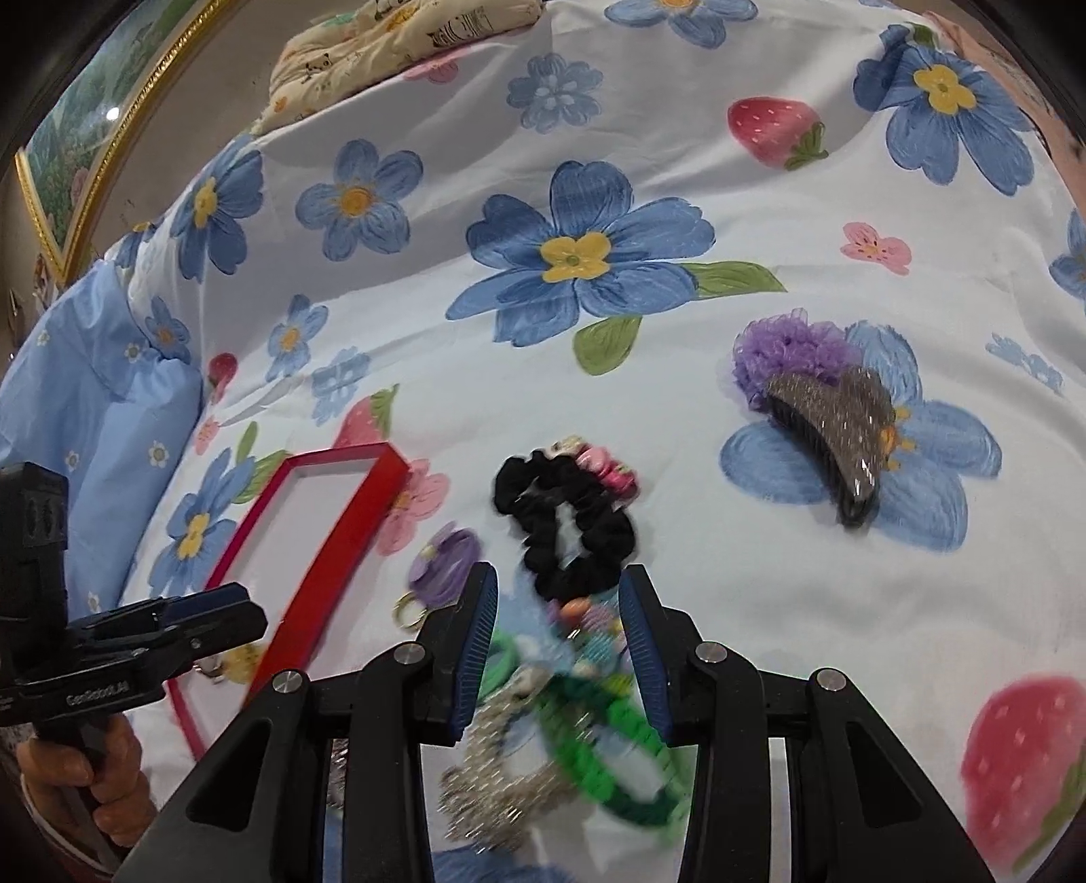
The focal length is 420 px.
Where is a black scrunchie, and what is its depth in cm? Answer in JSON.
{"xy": [529, 488], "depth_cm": 22.5}
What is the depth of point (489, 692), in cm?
17.0
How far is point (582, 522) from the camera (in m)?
0.204
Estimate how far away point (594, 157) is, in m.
0.376
